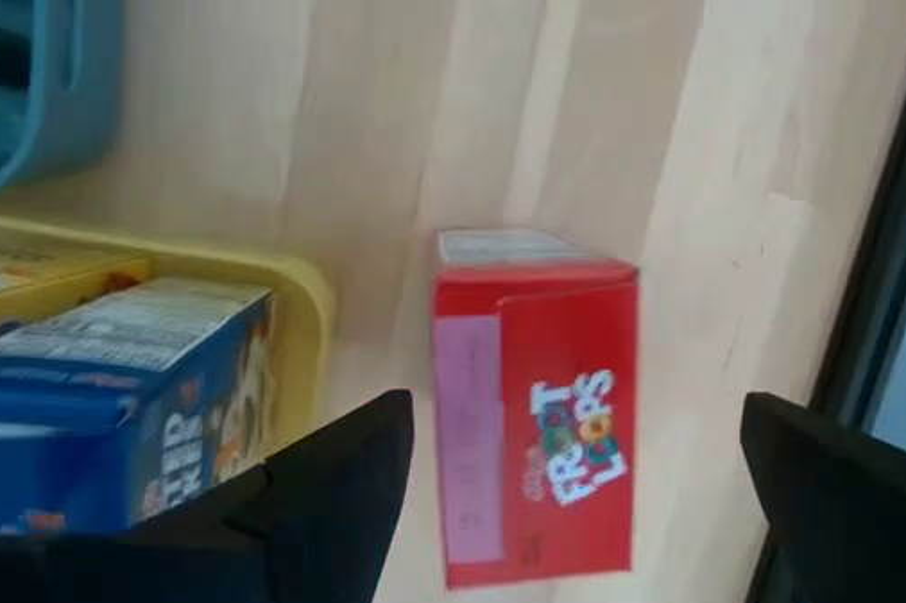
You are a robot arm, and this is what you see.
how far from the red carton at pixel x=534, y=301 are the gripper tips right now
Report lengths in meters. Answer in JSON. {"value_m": 0.025}
